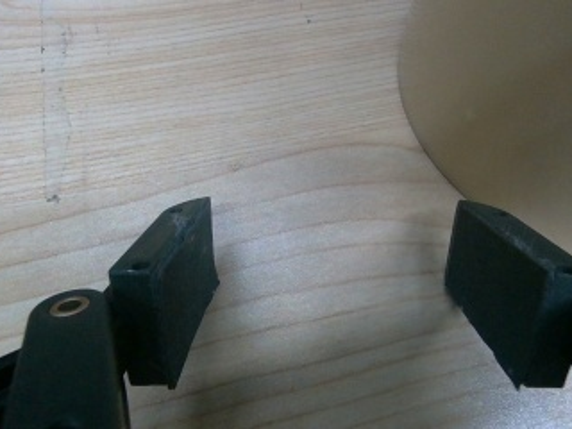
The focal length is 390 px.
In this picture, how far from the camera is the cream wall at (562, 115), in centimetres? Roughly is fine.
9 cm, roughly.
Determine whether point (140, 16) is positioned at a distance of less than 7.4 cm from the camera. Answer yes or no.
no
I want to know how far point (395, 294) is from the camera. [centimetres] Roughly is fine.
That's 12 cm.
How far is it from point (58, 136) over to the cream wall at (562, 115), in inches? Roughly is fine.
Around 6 in, point to point.
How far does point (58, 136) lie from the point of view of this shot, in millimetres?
The depth is 136 mm.
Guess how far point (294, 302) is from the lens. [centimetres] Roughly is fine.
That's 12 cm.
